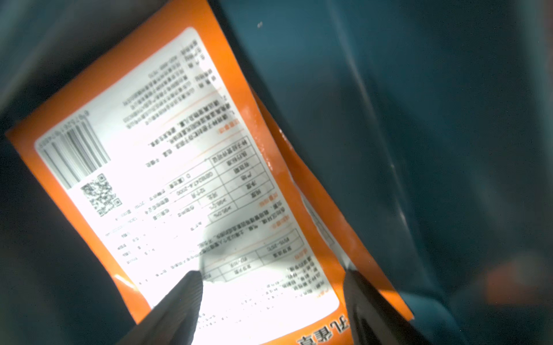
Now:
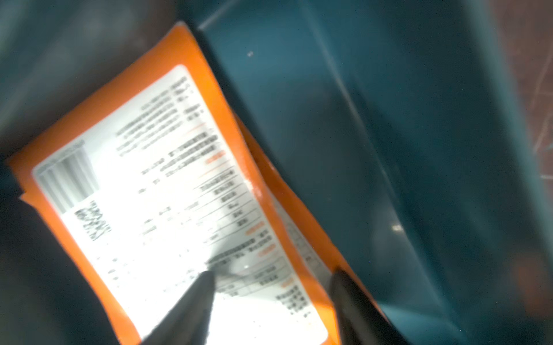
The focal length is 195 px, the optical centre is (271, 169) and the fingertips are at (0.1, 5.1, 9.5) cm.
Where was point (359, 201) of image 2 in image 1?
[365, 190]
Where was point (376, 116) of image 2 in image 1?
[389, 103]
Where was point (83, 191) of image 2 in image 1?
[89, 165]
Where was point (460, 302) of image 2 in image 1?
[450, 287]
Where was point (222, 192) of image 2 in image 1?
[235, 163]
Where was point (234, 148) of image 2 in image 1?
[247, 118]
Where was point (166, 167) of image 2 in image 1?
[176, 138]
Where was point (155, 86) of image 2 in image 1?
[164, 50]
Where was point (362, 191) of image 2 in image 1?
[369, 181]
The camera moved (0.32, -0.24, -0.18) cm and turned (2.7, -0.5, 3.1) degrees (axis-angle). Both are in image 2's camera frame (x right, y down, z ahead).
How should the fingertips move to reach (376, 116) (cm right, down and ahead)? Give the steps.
Same point in image 1: (389, 103)
Lens distortion: small
With the camera's turn undone = (389, 103) rotated by (-2.7, 0.5, -3.1) degrees = (386, 107)
Disparity in x = 386 - 376 = 10 px
Pixels from centre = 386 - 271 = 115 px
Depth = (focal length · move right - pixels from centre · move ahead) / disparity = (195 · 0.32 - 115 · (-0.18)) / 10 = (62.4 - (-20.7)) / 10 = 83.1 / 10 = 8.3 cm
Right of the camera ≈ 4.5 cm
Down from the camera ≈ -2.1 cm
From the fingertips = (right, down, depth) - fingertips = (4.5, -2.1, 8.3) - (0.1, 5.1, 9.5) = (4.4, -7.2, -1.2) cm
Between the fingers? no
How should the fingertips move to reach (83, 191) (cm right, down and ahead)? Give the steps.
Same point in image 1: (89, 165)
Lens distortion: small
With the camera's turn undone = (89, 165) rotated by (-2.7, 0.5, -3.1) degrees = (92, 184)
Disparity in x = 92 - 83 = 9 px, too small to triangulate
Estimated depth ≈ 8.9 cm
Right of the camera = (x - centre x) · depth / focal length = (83 - 271) · 8.9 / 195 = -8.6 cm
Down from the camera = (y - centre y) · depth / focal length = (191 - 169) · 8.9 / 195 = 1.0 cm
From the fingertips = (right, down, depth) - fingertips = (-8.6, 1.0, 8.9) - (0.1, 5.1, 9.5) = (-8.7, -4.1, -0.6) cm
Between the fingers? no
